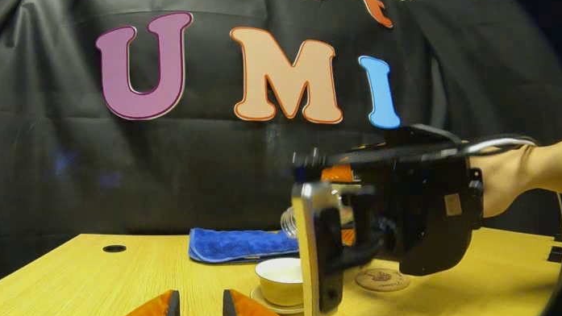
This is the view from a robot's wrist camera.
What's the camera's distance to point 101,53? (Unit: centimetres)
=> 53.7 centimetres
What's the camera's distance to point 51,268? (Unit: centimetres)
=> 27.0 centimetres
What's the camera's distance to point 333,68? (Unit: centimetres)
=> 79.7 centimetres
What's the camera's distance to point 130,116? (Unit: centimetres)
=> 56.8 centimetres
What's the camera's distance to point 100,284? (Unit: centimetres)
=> 26.7 centimetres
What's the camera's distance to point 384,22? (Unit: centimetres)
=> 95.9 centimetres
